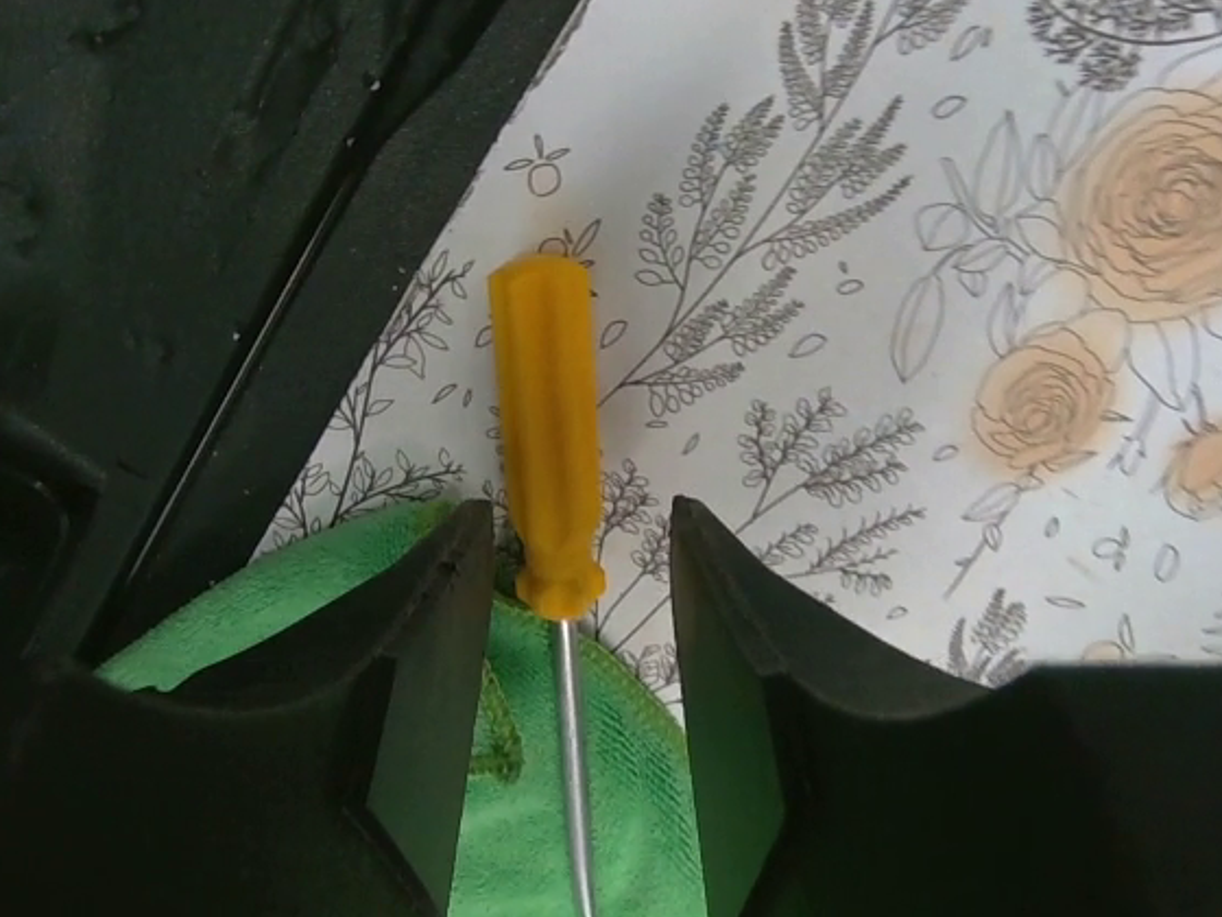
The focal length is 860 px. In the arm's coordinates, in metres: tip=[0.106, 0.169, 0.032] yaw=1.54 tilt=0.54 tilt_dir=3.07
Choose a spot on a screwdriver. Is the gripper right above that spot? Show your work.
Screwdriver: pixel (540, 293)
Going straight down, the gripper lands at: (579, 498)
Error right in the image ≈ -0.007 m
Error up in the image ≈ 0.037 m
Image right, in the arm's axes = (cos(yaw), sin(yaw)) = (cos(1.54), sin(1.54)) = (0.031, 1.000)
Image up, in the arm's axes = (-sin(yaw), cos(yaw)) = (-1.000, 0.031)
Move = error right * image right + error up * image up = -0.007 * (0.031, 1.000) + 0.037 * (-1.000, 0.031) = (-0.037, -0.006) m
New position = tip + move = (0.106, 0.169) + (-0.037, -0.006) = (0.069, 0.163) m
Length of the move = sqrt((-0.037)^2 + (-0.006)^2) = 0.037 m
Lined up (within 0.02 m)? 0.037 >= 0.02, so no
